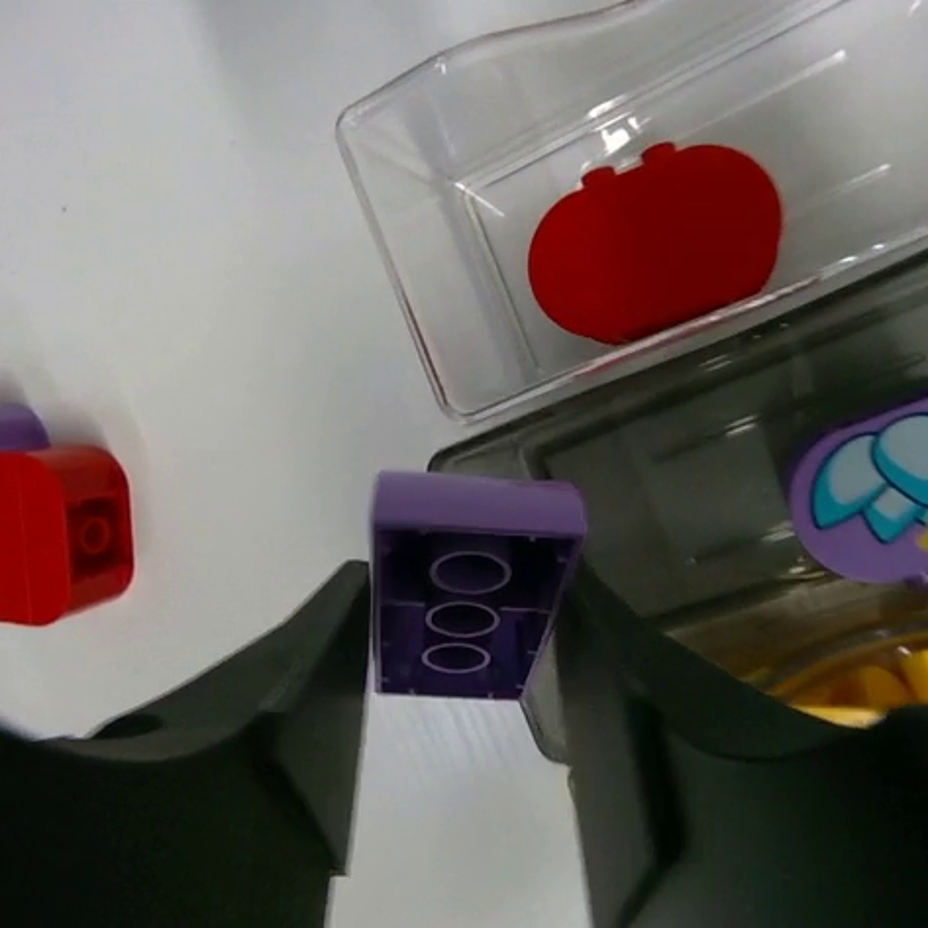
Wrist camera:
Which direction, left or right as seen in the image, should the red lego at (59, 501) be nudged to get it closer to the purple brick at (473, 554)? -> right
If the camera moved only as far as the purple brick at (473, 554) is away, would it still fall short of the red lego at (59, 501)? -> yes
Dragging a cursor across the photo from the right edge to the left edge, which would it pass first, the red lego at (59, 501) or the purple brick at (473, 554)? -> the purple brick
